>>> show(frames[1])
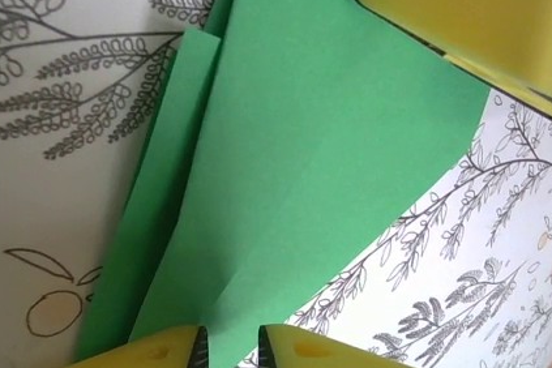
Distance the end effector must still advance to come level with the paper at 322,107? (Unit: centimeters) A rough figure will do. Along the gripper's pointing direction, the paper at 322,107 lies ahead of the fingertips by 2 centimeters.
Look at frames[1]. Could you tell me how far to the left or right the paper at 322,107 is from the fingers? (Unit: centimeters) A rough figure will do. The left/right gap between the gripper fingers and the paper at 322,107 measures 2 centimeters to the right.
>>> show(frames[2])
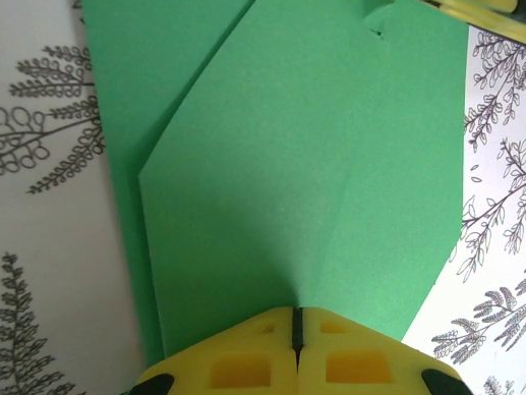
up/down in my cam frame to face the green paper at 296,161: To be aimed dead at the green paper at 296,161, I should move in my camera view up.
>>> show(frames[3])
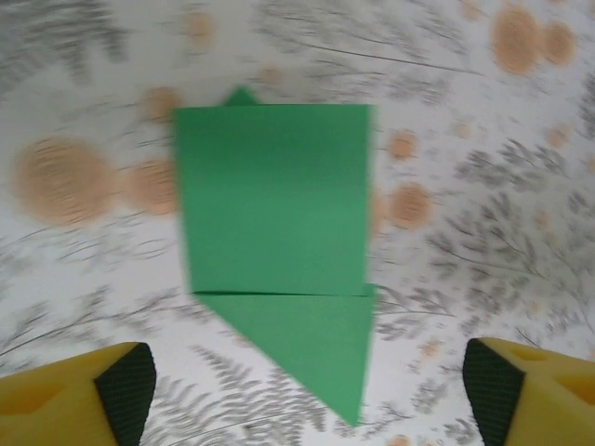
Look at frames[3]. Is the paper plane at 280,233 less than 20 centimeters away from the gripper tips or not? Yes.
